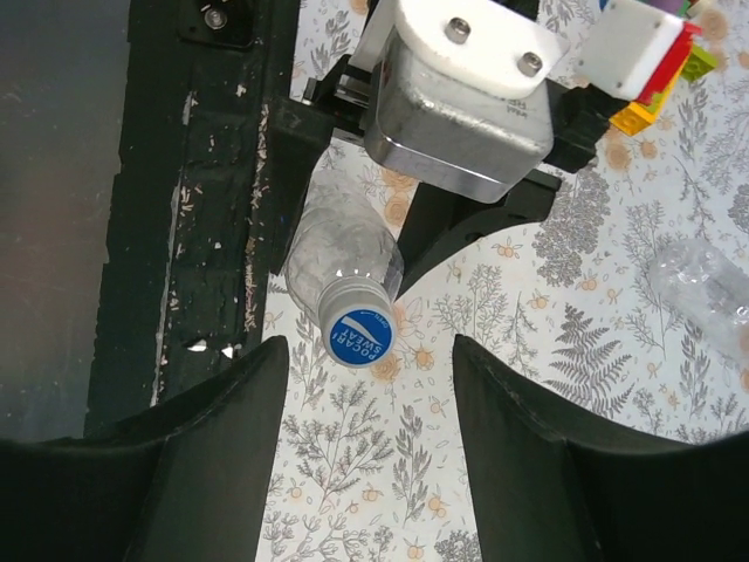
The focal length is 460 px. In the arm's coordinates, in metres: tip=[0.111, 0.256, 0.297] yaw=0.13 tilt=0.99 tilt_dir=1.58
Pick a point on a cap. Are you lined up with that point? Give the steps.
Cap: pixel (355, 310)
Going straight down, the gripper lands at: (357, 343)
Offset right in the image ≈ -0.001 m
Offset up in the image ≈ 0.012 m
Image right, in the arm's axes = (cos(yaw), sin(yaw)) = (cos(0.13), sin(0.13)) = (0.992, 0.130)
Image up, in the arm's axes = (-sin(yaw), cos(yaw)) = (-0.130, 0.992)
Move = offset right * image right + offset up * image up = -0.001 * (0.992, 0.130) + 0.012 * (-0.130, 0.992) = (-0.003, 0.012) m
New position = tip + move = (0.111, 0.256) + (-0.003, 0.012) = (0.108, 0.268) m
Distance to move = sqrt((-0.003)^2 + 0.012^2) = 0.012 m
Lined up (within 0.02 m)? 0.012 < 0.02, so yes
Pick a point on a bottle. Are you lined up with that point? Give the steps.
Bottle: pixel (344, 264)
Going straight down, the gripper lands at: (357, 343)
Offset right in the image ≈ -0.003 m
Offset up in the image ≈ 0.035 m
Image right, in the arm's axes = (cos(yaw), sin(yaw)) = (cos(0.13), sin(0.13)) = (0.992, 0.130)
Image up, in the arm's axes = (-sin(yaw), cos(yaw)) = (-0.130, 0.992)
Move = offset right * image right + offset up * image up = -0.003 * (0.992, 0.130) + 0.035 * (-0.130, 0.992) = (-0.008, 0.034) m
New position = tip + move = (0.111, 0.256) + (-0.008, 0.034) = (0.103, 0.290) m
Distance to move = sqrt((-0.008)^2 + 0.034^2) = 0.035 m
Lined up (within 0.02 m)? 0.035 >= 0.02, so no
